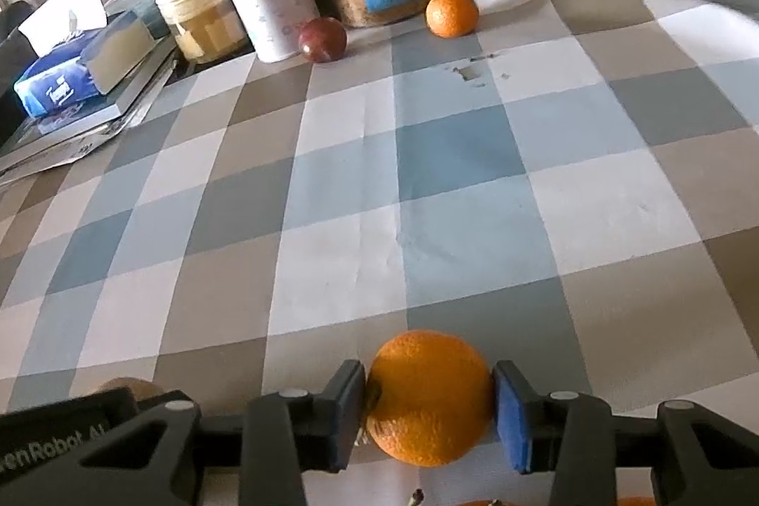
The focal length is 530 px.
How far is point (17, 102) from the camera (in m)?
0.627
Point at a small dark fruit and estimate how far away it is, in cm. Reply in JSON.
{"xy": [321, 38], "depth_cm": 35.8}
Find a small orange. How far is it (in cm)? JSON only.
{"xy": [450, 13], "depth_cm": 34.1}
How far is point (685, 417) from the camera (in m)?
0.079
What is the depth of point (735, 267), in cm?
18.4
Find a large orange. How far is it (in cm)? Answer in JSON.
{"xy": [431, 393], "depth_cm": 12.3}
